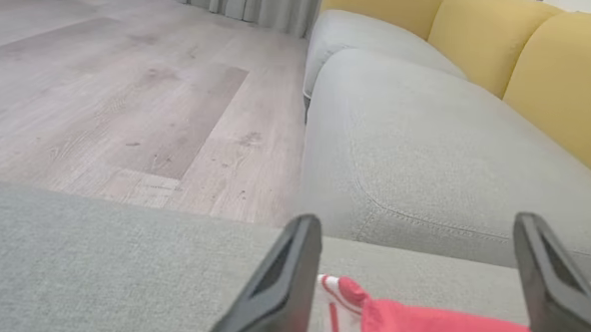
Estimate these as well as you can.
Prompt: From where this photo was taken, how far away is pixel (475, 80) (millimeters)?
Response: 1772

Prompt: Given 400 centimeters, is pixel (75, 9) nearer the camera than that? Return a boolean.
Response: true

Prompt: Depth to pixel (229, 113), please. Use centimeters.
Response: 174.8

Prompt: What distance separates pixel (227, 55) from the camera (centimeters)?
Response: 251.1

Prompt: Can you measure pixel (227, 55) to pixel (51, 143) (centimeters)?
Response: 136.2

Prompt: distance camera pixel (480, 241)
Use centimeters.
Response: 54.6

